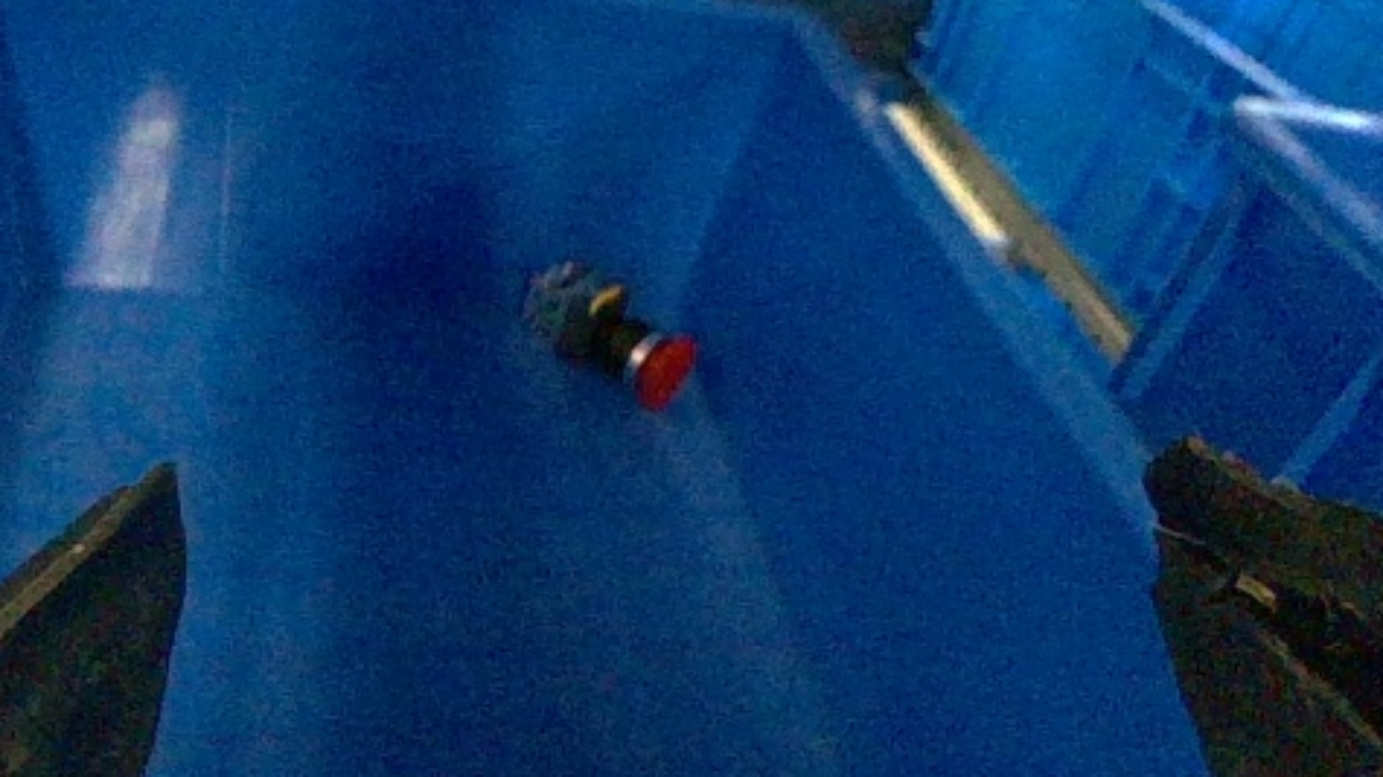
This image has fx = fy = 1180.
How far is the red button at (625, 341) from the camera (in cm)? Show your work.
Actual size ≈ 8.5 cm
Endpoints: (530, 283), (686, 378)
Size in the image = √((686 − 530)² + (378 − 283)²) = 183 px
Depth = focal length × actual size ÷ size in the image = 1180 × 8.5 ÷ 183 = 54.8 cm
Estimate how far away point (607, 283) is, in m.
0.55
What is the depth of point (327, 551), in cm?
44.8
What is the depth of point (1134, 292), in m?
0.71
